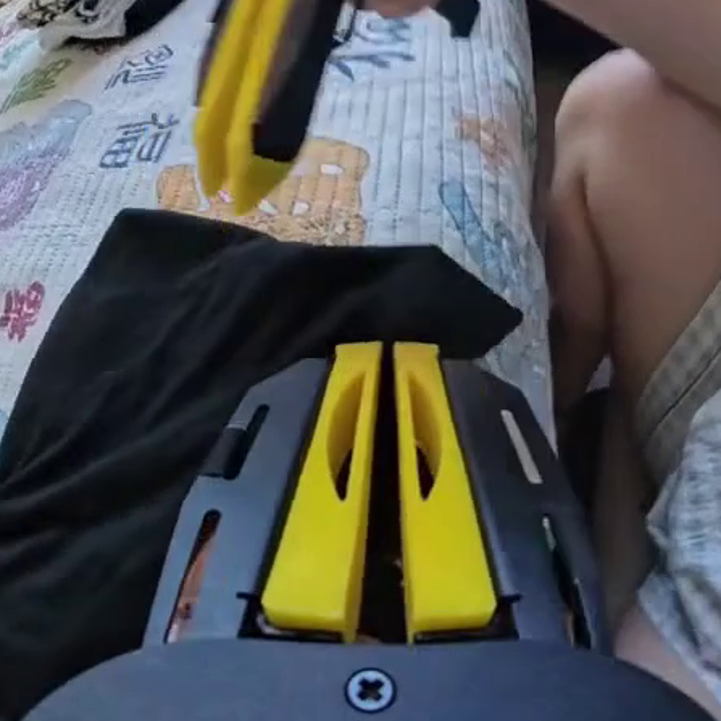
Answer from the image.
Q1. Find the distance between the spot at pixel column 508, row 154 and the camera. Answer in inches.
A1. 11.8

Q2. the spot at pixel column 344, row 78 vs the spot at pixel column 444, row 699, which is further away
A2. spot at pixel column 344, row 78

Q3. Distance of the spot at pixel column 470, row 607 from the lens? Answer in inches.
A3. 2.4

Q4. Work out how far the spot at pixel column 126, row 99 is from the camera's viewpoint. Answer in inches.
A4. 14.3

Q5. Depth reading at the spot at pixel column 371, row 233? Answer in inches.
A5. 10.3

